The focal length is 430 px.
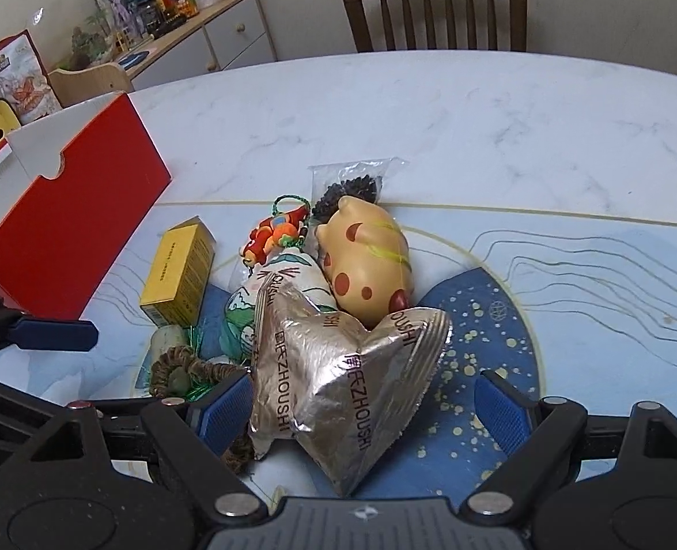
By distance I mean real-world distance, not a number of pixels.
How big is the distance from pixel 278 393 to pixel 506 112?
1.068 feet

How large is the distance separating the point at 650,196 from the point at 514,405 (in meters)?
0.260

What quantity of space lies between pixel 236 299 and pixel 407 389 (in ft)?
0.370

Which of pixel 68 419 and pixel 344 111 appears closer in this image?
pixel 68 419

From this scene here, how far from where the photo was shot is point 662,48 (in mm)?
804

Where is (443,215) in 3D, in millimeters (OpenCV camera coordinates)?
(72, -41, 290)

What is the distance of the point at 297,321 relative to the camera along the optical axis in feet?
0.633

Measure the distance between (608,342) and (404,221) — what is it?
0.518 feet

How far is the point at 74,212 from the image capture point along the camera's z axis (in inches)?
11.91

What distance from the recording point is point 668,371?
17.7 centimetres

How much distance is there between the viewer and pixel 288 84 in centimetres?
50.1

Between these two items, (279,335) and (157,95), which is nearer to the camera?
(279,335)

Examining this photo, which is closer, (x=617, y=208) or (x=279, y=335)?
(x=279, y=335)

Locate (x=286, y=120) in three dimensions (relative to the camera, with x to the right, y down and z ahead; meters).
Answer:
(-0.056, -0.162, 0.434)

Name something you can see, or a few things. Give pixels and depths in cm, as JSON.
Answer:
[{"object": "open red box", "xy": [64, 230], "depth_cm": 29.5}, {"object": "yellow box", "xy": [179, 271], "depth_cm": 27.0}, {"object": "silver foil snack bag", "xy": [352, 386], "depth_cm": 16.8}, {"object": "yellow spotted pig toy", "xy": [369, 265], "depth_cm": 22.0}]

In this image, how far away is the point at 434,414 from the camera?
0.203m

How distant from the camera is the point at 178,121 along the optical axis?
1.688ft

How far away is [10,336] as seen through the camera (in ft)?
0.592
